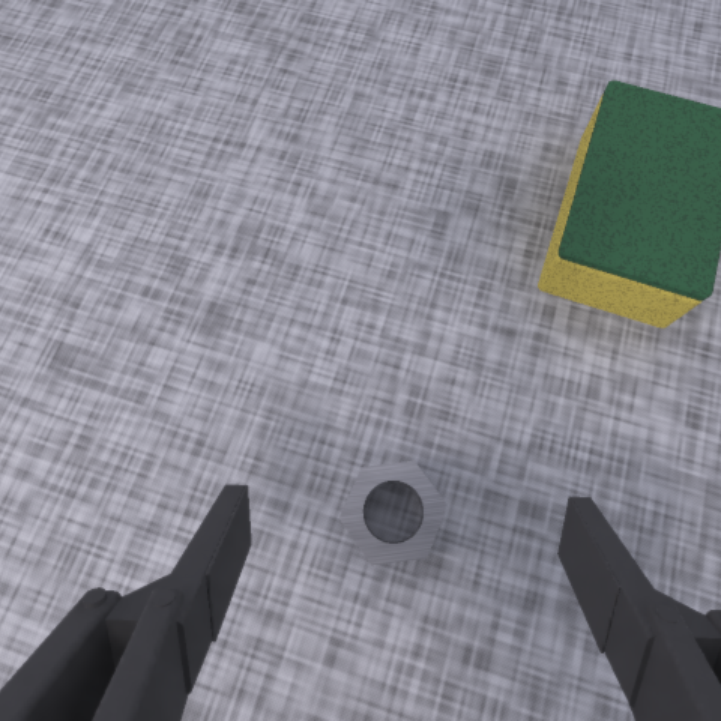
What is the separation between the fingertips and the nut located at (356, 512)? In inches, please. 2.0 in
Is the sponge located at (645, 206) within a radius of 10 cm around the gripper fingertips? no
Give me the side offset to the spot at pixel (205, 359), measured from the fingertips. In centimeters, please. left by 9.5 cm
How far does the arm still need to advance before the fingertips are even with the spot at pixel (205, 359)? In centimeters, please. 9.9 cm
